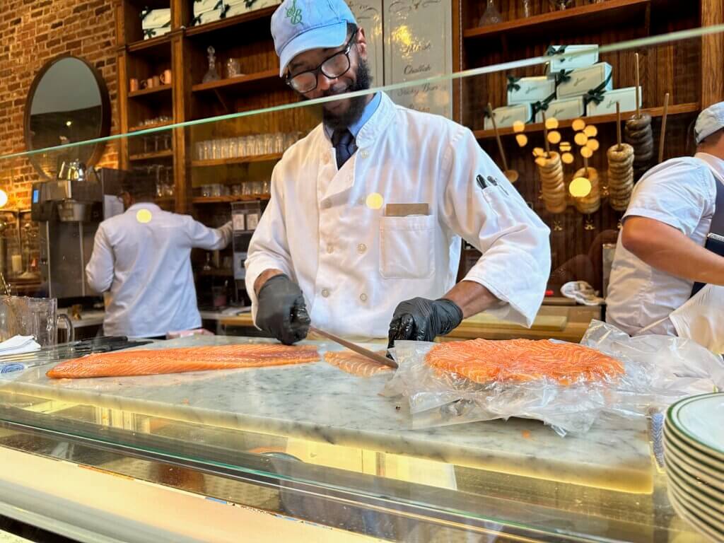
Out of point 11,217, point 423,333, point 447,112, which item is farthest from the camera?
point 11,217

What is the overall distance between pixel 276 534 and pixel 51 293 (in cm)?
176

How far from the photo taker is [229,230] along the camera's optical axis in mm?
1627

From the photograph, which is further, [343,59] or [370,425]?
[343,59]

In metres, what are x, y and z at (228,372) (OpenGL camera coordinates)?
(-0.26, -0.20, -1.05)

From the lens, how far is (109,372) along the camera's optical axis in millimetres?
1061

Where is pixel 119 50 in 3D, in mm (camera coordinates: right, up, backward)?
(-1949, 1779, -4309)

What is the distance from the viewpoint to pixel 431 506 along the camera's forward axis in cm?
59

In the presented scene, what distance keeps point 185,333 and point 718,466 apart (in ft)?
5.39

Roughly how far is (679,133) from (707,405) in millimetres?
545

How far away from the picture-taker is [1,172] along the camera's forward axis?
5.69 feet

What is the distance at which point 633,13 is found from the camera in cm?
280

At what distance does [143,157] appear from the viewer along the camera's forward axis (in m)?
1.78

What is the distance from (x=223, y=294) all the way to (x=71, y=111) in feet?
13.1

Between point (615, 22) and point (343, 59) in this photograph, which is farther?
point (615, 22)

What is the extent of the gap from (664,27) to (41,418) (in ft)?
10.9

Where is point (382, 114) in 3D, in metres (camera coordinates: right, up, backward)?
(0.05, 0.39, -1.31)

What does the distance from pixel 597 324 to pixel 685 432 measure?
24.0 inches

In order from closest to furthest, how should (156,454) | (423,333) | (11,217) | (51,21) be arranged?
(156,454)
(423,333)
(11,217)
(51,21)

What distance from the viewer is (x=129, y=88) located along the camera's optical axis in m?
4.32

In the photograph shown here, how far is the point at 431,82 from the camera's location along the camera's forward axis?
0.90m

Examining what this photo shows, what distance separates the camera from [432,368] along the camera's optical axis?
31.0 inches

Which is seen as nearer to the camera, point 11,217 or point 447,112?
point 447,112
